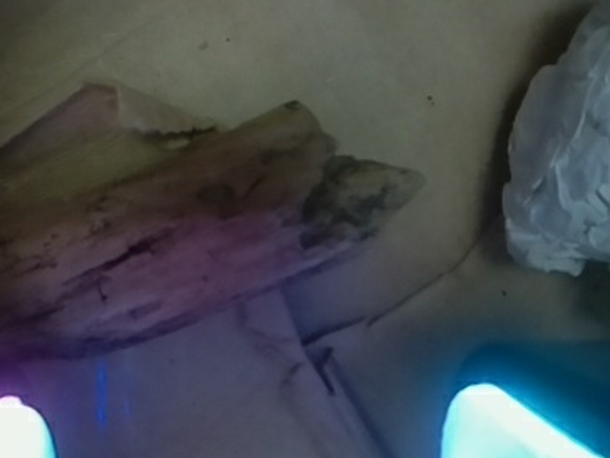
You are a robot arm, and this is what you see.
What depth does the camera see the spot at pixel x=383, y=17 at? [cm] Approximately 8.7 cm.
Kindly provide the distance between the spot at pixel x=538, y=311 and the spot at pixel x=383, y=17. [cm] Approximately 5.7 cm.
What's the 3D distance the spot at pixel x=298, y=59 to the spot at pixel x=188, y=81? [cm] Approximately 1.7 cm.
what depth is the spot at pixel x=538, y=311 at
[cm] Approximately 10.1 cm.
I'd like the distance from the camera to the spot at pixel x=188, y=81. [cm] Approximately 8.1 cm.
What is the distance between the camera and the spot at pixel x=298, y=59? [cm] Approximately 8.5 cm.
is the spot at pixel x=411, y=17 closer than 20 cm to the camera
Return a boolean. True
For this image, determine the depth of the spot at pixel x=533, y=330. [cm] Approximately 10.2 cm.
